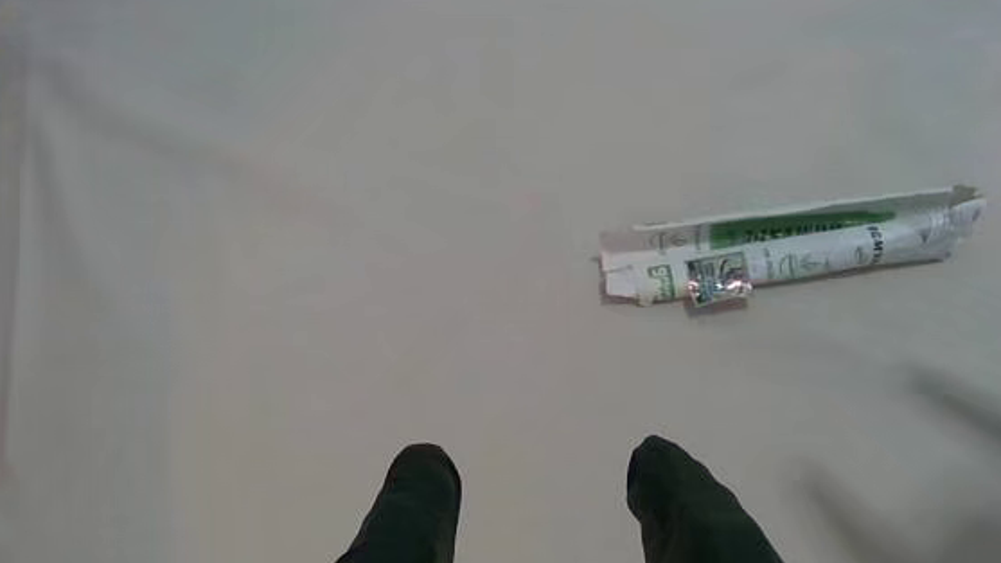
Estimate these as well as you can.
Physically, the box is about 13.6 centimeters in length.
Relative to the camera, the box sits at a depth of 28.0 centimeters.
